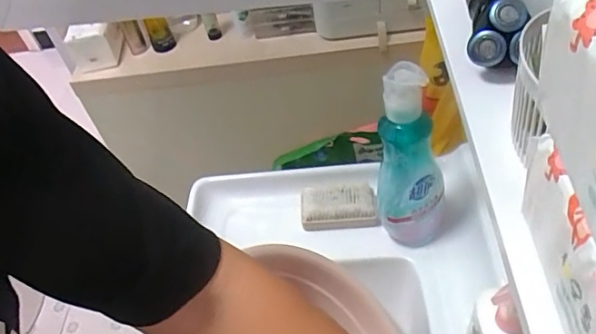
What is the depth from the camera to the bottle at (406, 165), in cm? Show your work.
Opposite edges: (411, 61), (410, 246)
Real size parallel to the image plane: about 24.1 cm
Apparent size = sqrt((411 - 410)^2 + (246 - 61)^2) = 185 px
Focal length: about 520 px
Depth = focal length * real size / apparent size = 520 * 24.1 / 185 = 67.7 cm
